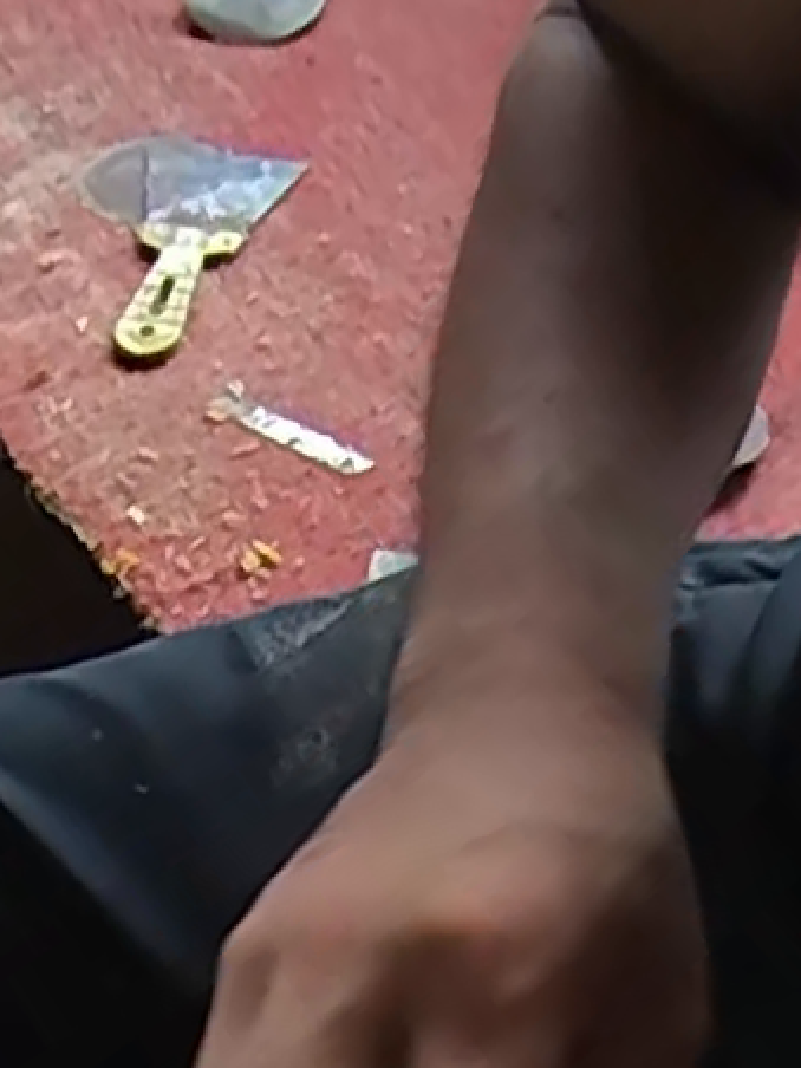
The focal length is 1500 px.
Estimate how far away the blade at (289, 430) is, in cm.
77.2
